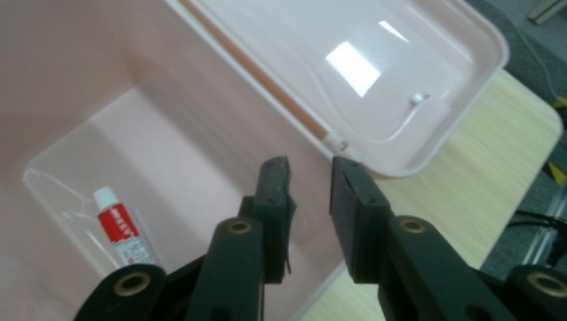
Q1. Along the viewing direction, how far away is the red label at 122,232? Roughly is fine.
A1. 0.21 m.

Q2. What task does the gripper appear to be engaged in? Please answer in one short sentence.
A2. The gripper appears to be placing a small tube into, or retrieving it from, an open plastic box.

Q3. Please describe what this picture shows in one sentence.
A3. A black two-fingered gripper is positioned over an open pale pinkish plastic box containing a red-and-white tube, with a light wood-toned table visible beneath it.

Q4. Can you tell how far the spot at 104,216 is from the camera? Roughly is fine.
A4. 0.22 m.

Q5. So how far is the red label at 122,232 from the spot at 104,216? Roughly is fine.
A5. 0.02 m.

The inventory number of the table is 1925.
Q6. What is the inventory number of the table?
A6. The inventory number is 1925.

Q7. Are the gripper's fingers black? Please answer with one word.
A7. Yes

